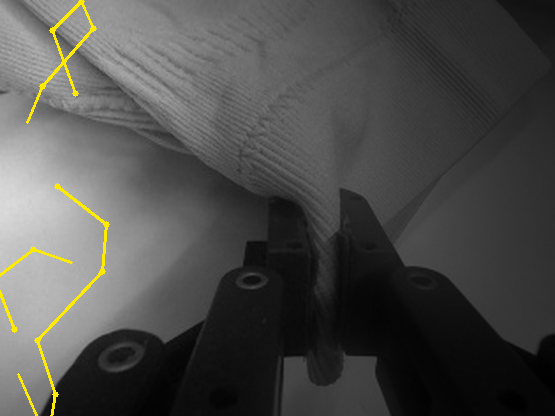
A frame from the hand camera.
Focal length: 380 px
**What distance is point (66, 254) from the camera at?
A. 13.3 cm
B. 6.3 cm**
A

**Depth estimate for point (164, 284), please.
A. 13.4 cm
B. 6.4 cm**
A

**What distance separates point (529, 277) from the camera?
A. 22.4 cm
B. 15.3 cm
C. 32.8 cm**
B

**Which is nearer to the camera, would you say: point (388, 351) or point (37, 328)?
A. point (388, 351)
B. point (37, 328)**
A

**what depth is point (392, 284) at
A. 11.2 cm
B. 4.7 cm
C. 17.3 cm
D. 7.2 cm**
D

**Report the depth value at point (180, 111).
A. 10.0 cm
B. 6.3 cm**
A

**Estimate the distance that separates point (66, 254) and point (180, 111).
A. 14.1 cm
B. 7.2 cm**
B

